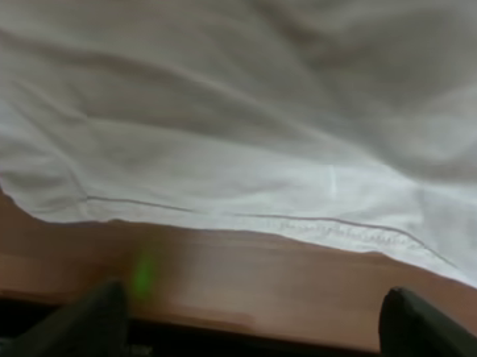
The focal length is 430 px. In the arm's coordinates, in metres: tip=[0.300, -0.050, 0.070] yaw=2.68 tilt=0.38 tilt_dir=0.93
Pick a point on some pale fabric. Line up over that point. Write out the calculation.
Pale fabric: pixel (351, 81)
Going straight down, the gripper lands at: (273, 78)
Offset right in the picture ~ 0.026 m
Offset up in the picture ~ 0.001 m
Picture right, in the arm's axes = (cos(yaw), sin(yaw)) = (cos(2.68), sin(2.68)) = (-0.895, 0.445)
Picture up, in the arm's axes = (-sin(yaw), cos(yaw)) = (-0.445, -0.895)
Move = offset right * picture right + offset up * picture up = 0.026 * (-0.895, 0.445) + 0.001 * (-0.445, -0.895) = (-0.024, 0.011) m
Goal = tip + move = (0.300, -0.050) + (-0.024, 0.011) = (0.276, -0.039) m
Distance to move = sqrt((-0.024)**2 + 0.011**2) = 0.026 m
Already lined up (within 0.02 m)? 0.026 >= 0.02, so no
